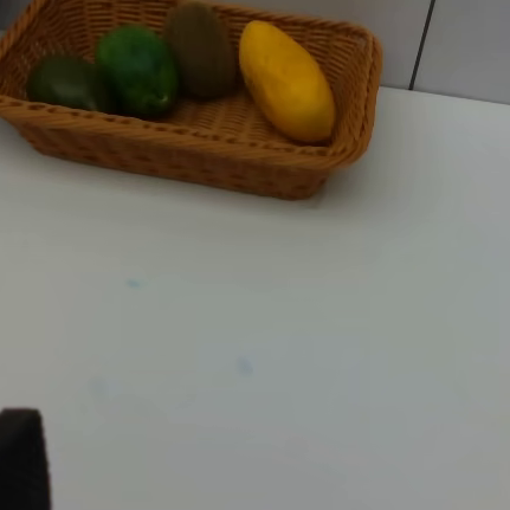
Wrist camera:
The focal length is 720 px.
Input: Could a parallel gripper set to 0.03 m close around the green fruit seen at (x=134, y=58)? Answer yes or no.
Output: no
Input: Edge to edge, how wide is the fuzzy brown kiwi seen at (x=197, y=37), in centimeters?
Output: roughly 4.9 cm
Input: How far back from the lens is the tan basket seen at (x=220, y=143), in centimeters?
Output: roughly 50.4 cm
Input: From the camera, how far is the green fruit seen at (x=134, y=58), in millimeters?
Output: roughly 577 mm
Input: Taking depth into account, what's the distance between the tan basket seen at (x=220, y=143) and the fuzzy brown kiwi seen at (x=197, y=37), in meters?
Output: roughly 0.146 m
